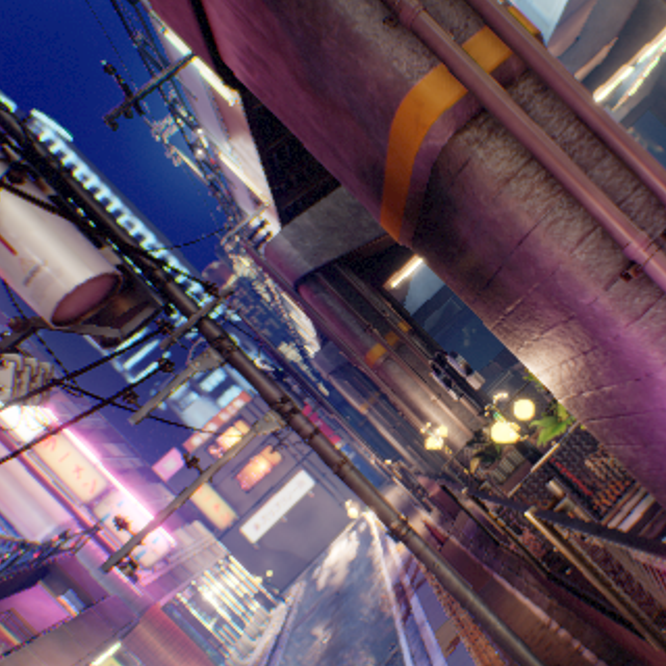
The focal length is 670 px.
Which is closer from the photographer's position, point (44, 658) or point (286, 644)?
point (44, 658)

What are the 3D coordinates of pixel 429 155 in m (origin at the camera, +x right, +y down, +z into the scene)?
(0.87, -1.54, 5.77)

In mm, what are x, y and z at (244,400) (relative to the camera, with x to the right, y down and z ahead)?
(-6246, 5207, 52712)

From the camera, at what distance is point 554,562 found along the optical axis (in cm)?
653

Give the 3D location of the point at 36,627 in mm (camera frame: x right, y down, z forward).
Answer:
(-8188, 8433, 20673)

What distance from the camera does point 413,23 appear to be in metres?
5.38

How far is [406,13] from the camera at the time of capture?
536cm

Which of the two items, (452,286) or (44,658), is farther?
(44,658)

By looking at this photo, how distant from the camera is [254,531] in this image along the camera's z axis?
50862 mm

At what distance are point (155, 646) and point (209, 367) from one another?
73.1 ft

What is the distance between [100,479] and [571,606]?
975 inches

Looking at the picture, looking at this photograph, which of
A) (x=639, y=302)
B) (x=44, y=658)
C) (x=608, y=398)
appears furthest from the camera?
(x=44, y=658)

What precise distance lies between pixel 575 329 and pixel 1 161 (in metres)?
5.66

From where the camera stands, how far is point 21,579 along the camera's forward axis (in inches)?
814

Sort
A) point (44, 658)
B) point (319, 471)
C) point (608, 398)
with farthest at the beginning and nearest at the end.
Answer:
point (319, 471) → point (44, 658) → point (608, 398)

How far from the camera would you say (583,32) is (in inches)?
799

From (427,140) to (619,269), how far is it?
196 centimetres

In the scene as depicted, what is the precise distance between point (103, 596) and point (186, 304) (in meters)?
17.9

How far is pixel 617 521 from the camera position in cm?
862

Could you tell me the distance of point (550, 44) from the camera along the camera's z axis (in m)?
18.7

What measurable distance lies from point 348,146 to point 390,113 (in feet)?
4.69

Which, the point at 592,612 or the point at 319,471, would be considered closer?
the point at 592,612

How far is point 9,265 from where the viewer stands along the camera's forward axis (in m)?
6.77
